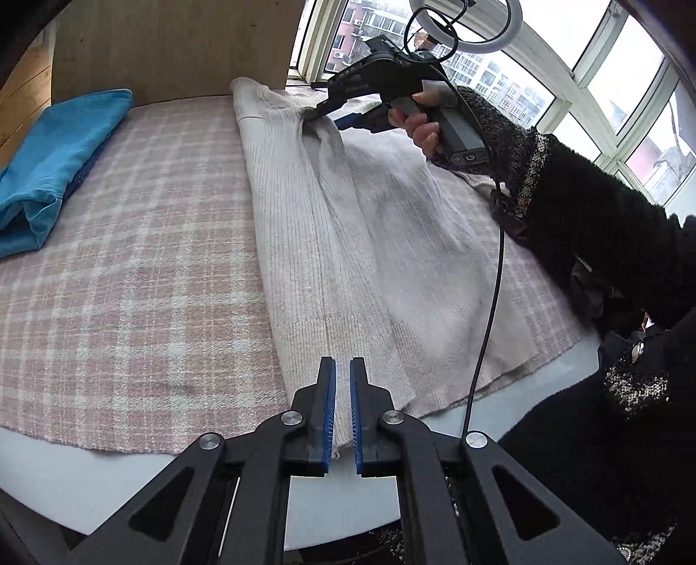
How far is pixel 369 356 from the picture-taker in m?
0.178

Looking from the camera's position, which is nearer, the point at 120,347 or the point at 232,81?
the point at 120,347

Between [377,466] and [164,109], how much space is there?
20.12 inches

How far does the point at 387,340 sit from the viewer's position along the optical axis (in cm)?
19.0

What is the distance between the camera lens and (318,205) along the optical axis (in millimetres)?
228

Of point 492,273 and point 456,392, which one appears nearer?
point 456,392

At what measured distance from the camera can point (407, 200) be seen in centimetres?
29.5

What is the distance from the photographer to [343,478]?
0.155 meters

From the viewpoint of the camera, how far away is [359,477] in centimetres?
15.8

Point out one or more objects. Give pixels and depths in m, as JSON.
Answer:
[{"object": "ribbed sweater", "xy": [330, 243], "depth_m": 0.210}]

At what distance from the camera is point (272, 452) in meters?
0.063

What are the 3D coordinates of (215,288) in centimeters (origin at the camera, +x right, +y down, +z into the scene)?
(-10.0, -0.4, 19.4)

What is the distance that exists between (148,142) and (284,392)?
35.5cm

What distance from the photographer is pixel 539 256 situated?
0.353 metres

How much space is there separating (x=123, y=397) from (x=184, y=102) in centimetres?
44.6

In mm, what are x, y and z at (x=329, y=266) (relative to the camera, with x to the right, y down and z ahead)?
(-11, -21, 198)

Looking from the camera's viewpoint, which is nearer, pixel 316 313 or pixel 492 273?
pixel 316 313

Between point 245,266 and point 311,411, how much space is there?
15.6 centimetres
